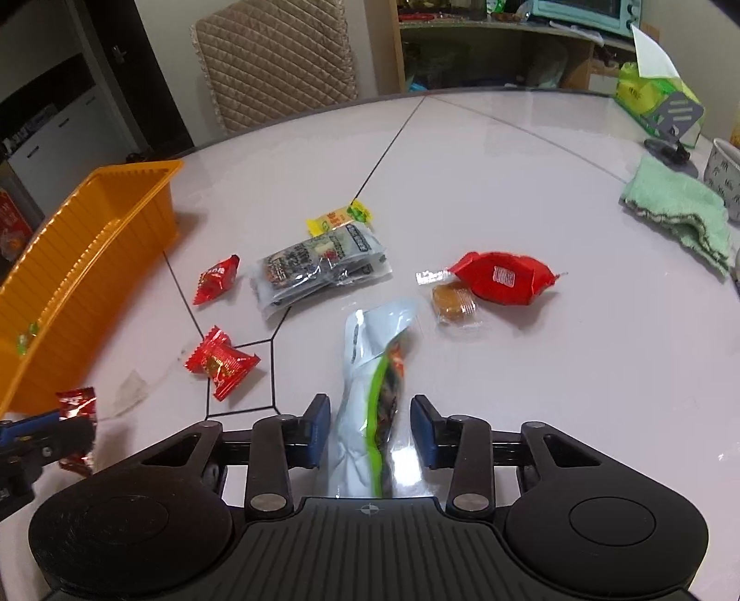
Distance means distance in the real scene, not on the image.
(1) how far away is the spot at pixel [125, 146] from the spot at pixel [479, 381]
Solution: Around 321.4 cm
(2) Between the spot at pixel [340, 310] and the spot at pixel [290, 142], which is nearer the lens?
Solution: The spot at pixel [340, 310]
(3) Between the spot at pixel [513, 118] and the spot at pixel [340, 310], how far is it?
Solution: Around 32.9 cm
